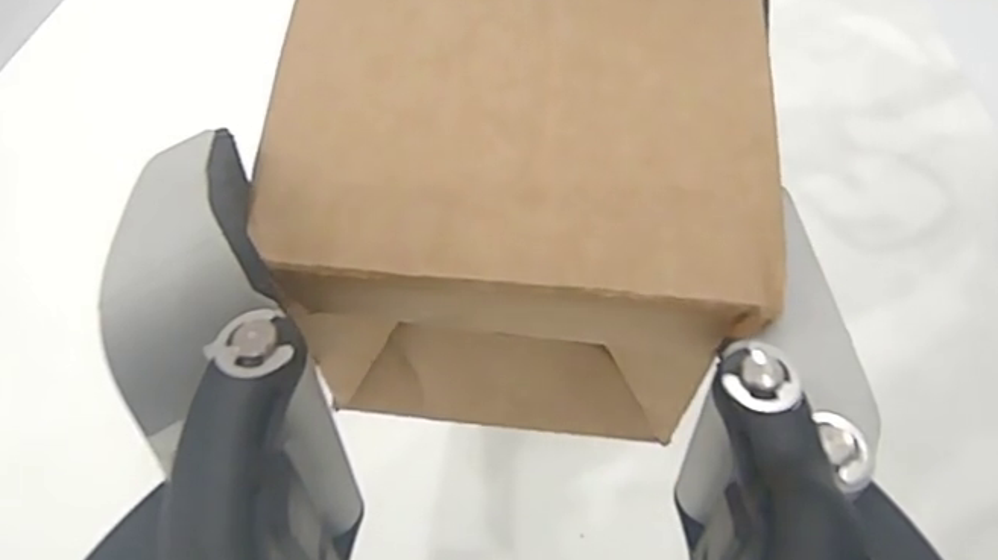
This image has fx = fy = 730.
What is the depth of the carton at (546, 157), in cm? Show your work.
True size ≈ 7.9 cm
Edges: (265, 121), (782, 188)
Apparent size = √((782 - 265)² + (188 - 121)²) = 521 px
Distance = focal length × true size / apparent size = 730 × 7.9 / 521 = 11.1 cm
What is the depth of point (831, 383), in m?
0.09
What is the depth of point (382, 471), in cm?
27.0
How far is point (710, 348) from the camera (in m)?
0.11
